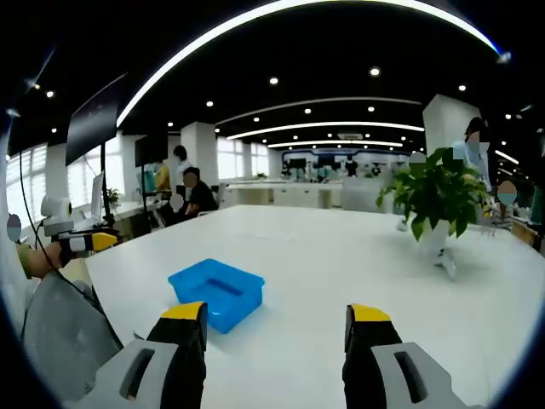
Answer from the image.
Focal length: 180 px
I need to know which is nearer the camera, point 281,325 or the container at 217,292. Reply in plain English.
point 281,325
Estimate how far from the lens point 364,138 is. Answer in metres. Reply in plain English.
It's 4.418 m away.
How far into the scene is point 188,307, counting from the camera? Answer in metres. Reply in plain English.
I'd say 0.087 m.
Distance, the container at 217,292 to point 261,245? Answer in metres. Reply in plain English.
0.260 m or so.
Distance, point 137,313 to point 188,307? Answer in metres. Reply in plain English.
Close to 0.312 m.
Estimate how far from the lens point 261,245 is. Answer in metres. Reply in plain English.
Approximately 0.584 m.
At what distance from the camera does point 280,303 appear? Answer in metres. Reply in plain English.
The depth is 0.317 m.
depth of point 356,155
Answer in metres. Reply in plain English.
That's 4.658 m.
